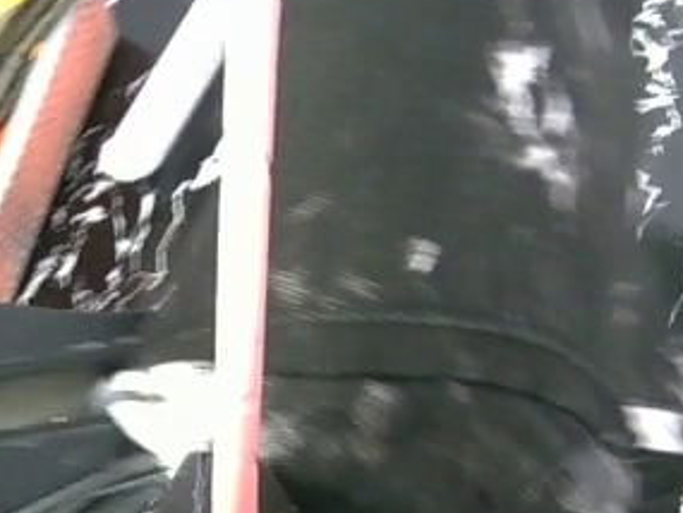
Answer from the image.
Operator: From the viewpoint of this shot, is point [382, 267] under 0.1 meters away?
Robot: no
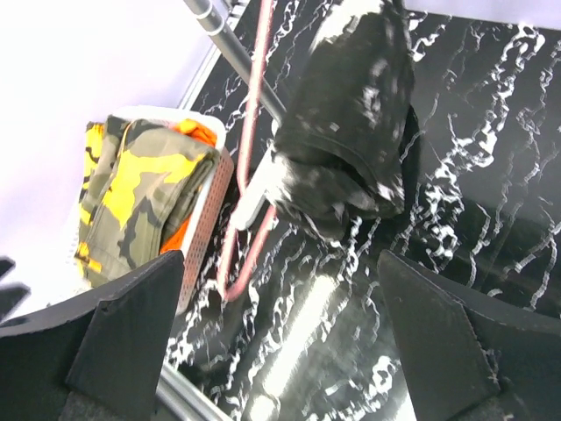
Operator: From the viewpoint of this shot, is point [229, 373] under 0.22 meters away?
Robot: no
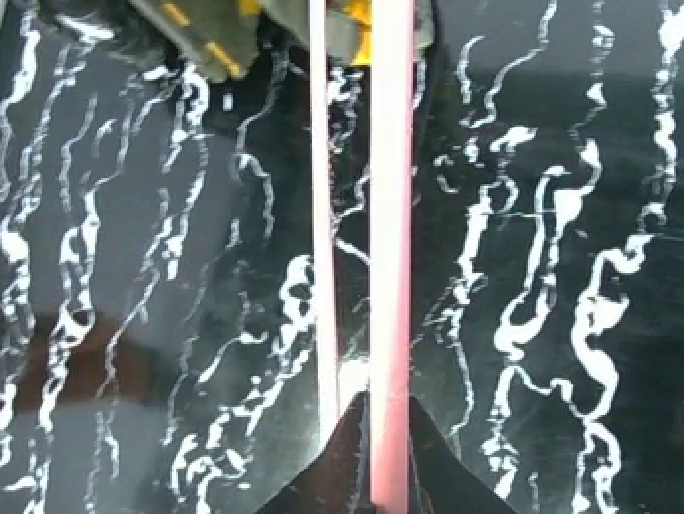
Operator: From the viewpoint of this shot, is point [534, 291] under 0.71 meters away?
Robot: yes
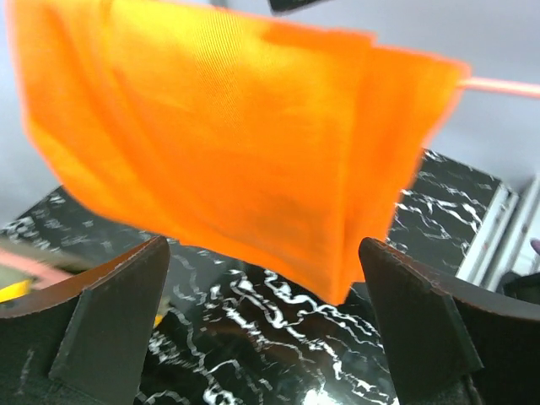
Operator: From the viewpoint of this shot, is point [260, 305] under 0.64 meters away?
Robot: yes
